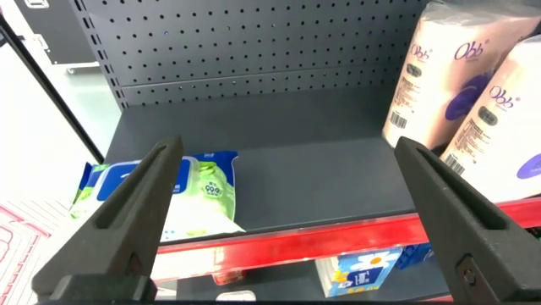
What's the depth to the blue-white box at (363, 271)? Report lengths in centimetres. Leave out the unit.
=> 57.8
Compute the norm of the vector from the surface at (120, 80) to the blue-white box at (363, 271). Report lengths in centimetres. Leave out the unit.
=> 61.2
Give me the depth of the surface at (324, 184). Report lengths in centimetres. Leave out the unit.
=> 40.5
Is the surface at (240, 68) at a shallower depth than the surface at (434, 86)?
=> no
